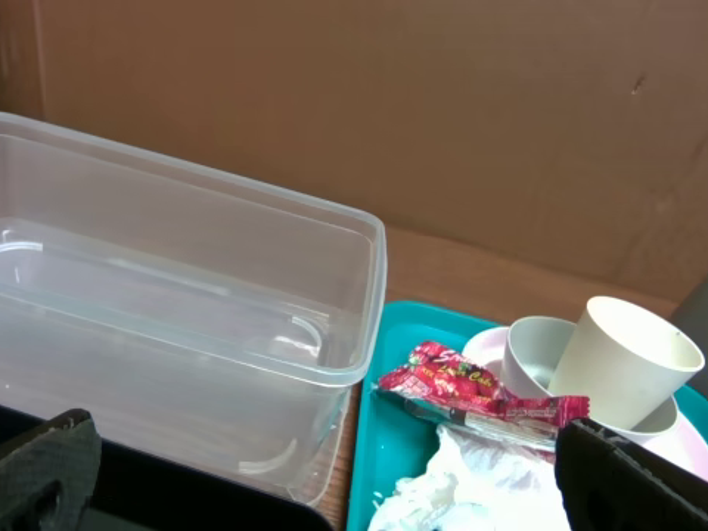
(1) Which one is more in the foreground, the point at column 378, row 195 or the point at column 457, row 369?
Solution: The point at column 457, row 369.
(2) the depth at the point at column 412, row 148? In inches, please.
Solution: 22.7 inches.
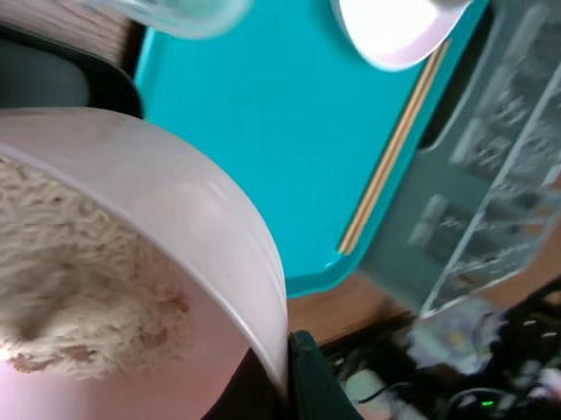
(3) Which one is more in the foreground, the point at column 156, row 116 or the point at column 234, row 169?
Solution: The point at column 156, row 116.
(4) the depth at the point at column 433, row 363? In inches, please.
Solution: 21.5 inches.
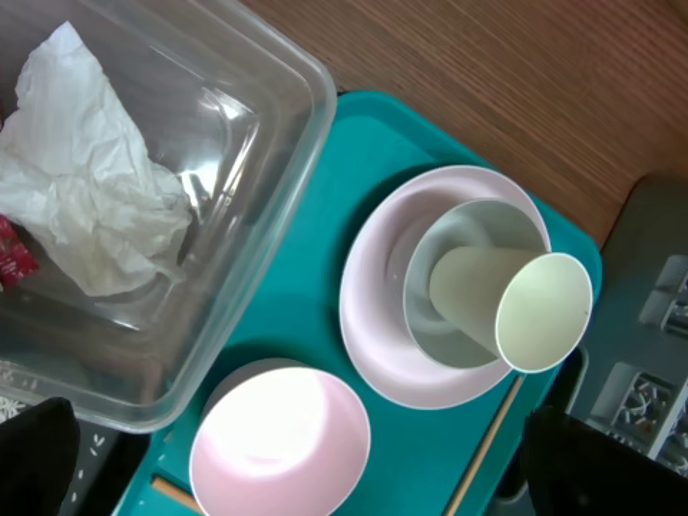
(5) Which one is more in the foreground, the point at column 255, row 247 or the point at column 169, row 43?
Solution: The point at column 255, row 247.
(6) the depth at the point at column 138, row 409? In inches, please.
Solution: 8.0 inches.
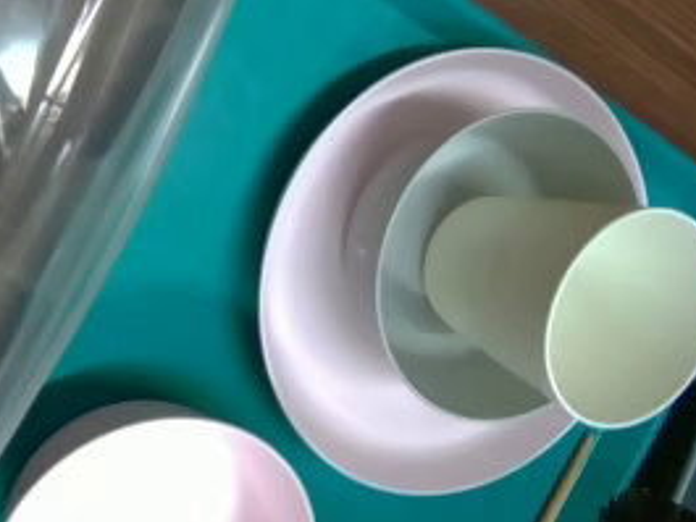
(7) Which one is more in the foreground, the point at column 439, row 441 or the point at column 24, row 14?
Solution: The point at column 24, row 14.
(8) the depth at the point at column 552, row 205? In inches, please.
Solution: 12.9 inches.
